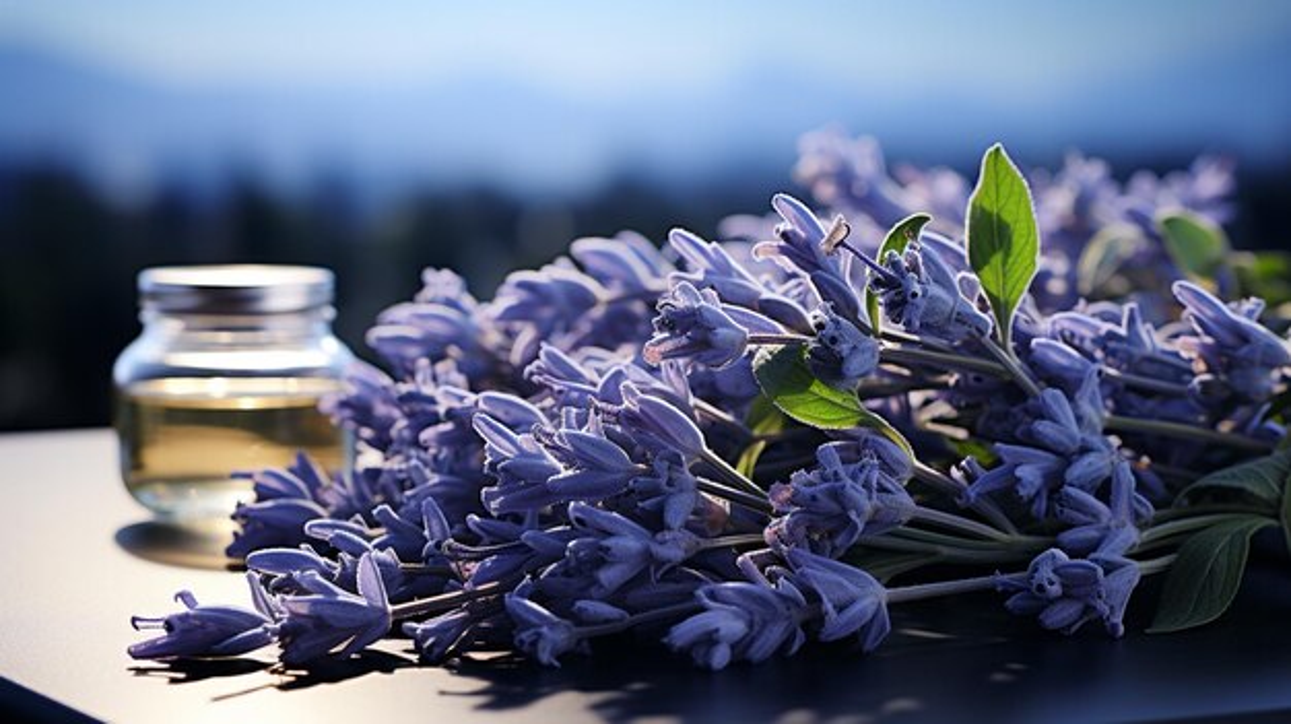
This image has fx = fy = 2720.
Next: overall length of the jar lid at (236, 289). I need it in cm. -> around 5.1 centimetres
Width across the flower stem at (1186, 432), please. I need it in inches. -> around 0.1 inches
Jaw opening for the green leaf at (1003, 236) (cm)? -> around 1.5 centimetres
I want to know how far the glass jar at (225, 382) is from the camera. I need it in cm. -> around 72.4 centimetres
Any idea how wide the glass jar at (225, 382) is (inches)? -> around 2.5 inches
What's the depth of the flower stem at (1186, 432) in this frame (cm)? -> around 61.3 centimetres
